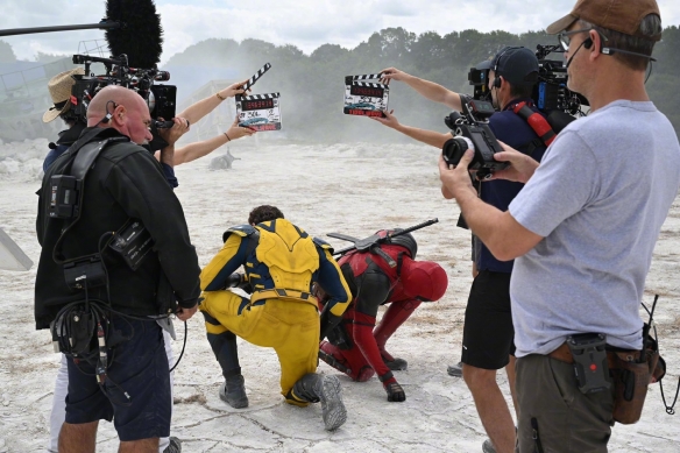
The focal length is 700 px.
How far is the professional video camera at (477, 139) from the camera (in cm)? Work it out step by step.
Opposite edges: (478, 99), (478, 179)
Actual span ≈ 25.0 cm
Span in pixels = 179 - 99 = 80 px
Distance = focal length · actual span / span in pixels = 700 · 25.0 / 80 = 218.8 cm
